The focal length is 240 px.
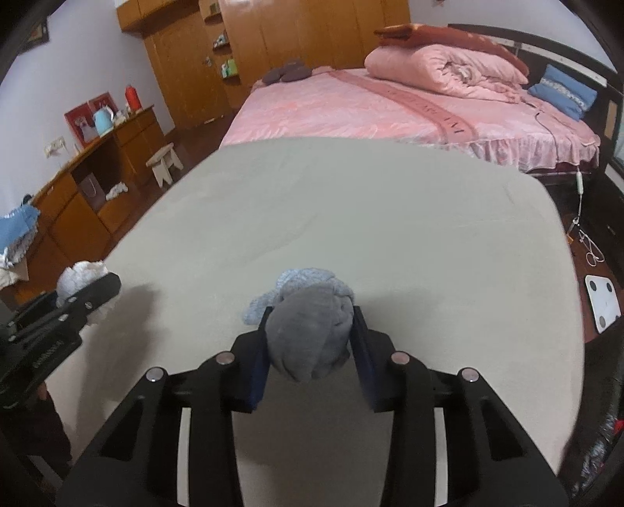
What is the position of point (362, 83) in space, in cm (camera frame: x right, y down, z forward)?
(23.6, -82.9, 91.4)

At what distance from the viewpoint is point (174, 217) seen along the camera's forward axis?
278 mm

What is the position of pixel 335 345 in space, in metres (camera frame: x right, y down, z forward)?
(0.009, 0.037, 0.093)

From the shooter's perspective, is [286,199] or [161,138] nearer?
[286,199]

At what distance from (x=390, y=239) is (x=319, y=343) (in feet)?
0.412

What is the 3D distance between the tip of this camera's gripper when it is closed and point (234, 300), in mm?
77

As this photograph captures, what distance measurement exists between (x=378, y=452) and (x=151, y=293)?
232mm

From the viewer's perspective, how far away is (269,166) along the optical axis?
310mm

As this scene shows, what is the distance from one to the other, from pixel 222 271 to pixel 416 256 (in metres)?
0.161

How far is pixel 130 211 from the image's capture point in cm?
133.9

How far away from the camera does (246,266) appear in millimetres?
196

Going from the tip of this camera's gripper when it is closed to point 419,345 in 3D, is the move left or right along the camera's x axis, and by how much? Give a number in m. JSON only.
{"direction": "right", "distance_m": 0.064}

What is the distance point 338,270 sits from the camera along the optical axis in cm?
17.7

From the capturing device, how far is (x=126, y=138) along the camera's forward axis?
1300 mm

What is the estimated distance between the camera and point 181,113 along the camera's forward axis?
273.2 centimetres

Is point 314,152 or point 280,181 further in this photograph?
point 314,152

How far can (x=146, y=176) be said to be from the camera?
5.201 feet

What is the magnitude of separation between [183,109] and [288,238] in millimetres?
3817

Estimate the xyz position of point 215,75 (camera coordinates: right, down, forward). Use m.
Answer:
(-1.360, -2.511, 2.419)

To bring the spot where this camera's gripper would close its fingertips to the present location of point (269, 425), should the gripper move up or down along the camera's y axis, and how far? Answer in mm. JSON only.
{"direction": "down", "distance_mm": 62}

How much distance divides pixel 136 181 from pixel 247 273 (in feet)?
6.385

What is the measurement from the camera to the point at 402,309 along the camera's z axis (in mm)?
147

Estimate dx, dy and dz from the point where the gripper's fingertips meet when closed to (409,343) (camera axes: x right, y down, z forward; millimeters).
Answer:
(58, 18, 2)

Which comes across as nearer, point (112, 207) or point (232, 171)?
point (232, 171)

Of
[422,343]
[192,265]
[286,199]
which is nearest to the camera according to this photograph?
[422,343]

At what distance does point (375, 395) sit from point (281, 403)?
0.082m

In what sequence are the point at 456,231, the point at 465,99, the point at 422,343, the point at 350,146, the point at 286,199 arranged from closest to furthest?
the point at 422,343
the point at 456,231
the point at 286,199
the point at 350,146
the point at 465,99
